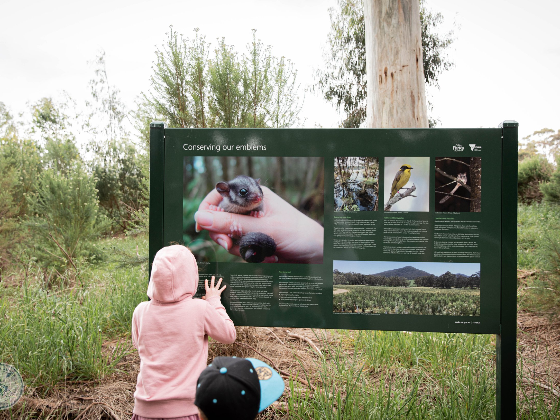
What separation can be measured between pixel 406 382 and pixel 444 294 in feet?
2.75

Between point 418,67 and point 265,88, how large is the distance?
6.89 ft

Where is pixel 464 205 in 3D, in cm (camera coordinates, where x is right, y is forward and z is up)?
(110, 215, 3)

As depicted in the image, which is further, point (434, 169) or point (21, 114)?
point (21, 114)

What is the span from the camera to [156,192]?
7.47 feet

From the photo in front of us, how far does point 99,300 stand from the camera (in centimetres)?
423

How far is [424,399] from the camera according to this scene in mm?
2486

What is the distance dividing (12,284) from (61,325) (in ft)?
7.86

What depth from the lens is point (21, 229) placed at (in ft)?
23.3

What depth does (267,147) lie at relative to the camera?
7.43 feet

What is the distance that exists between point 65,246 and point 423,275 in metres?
6.15

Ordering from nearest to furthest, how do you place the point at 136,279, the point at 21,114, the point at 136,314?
1. the point at 136,314
2. the point at 136,279
3. the point at 21,114

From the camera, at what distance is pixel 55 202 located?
6399 millimetres

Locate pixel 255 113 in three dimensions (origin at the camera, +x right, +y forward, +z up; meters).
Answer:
(-0.32, 4.88, 1.30)

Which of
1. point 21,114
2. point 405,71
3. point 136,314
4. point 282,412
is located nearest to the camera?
point 136,314

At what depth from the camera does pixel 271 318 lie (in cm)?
223

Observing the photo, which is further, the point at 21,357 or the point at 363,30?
the point at 363,30

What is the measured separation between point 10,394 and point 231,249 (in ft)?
6.63

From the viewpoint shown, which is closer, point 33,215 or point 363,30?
point 33,215

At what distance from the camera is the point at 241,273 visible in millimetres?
2229

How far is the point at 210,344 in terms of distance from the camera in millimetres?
3410

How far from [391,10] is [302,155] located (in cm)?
229

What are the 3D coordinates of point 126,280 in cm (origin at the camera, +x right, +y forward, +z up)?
(-207, 489, -95)
